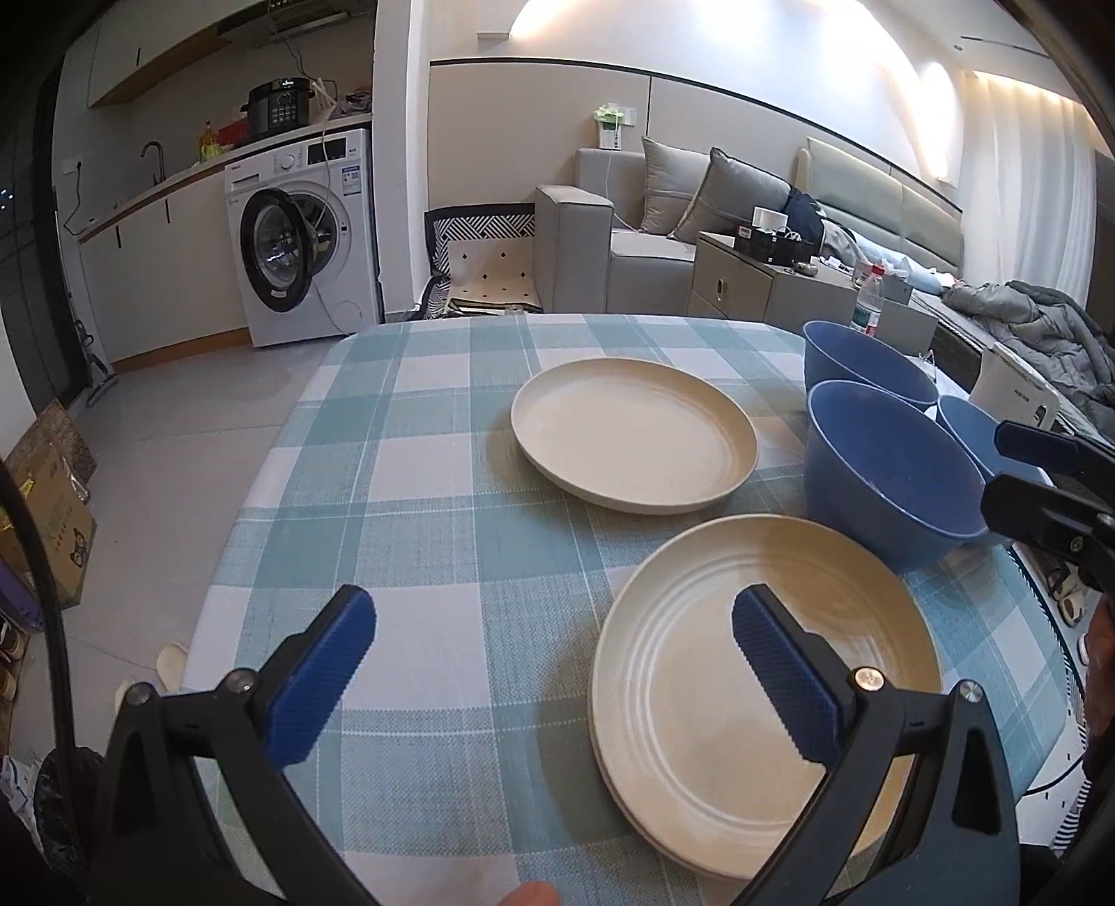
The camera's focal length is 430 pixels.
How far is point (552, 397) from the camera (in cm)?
36.9
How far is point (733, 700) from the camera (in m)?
0.180
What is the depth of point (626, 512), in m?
0.289
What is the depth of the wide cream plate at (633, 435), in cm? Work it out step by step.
True size ≈ 19.5 cm
Opposite edges: (513, 405), (755, 466)
Apparent size = √((755 - 513)² + (466 - 405)²) = 250 px
Distance = focal length × true size / apparent size = 430 × 19.5 / 250 = 33.5 cm
